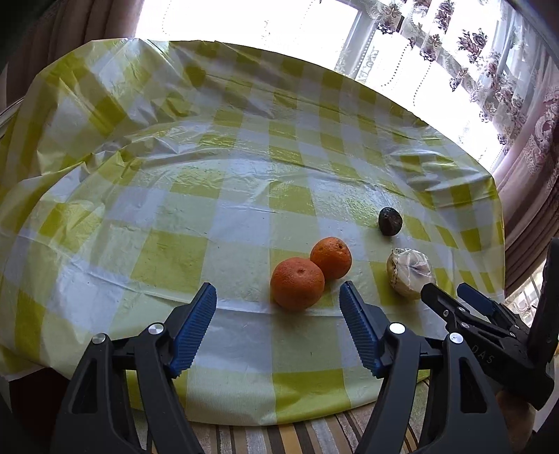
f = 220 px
> Which direction, left or right from the camera's perspective, does the orange at (297, 281) travel if someone pushes it directly toward the dark fruit at (391, 221)?
right
> To carry the dark fruit at (391, 221) over to the orange at (297, 281), should the arm head toward the left side of the frame?
yes
> If depth keying removed only the more distant of the orange at (297, 281) and the dark fruit at (391, 221), would the dark fruit at (391, 221) disappear from the picture?
yes
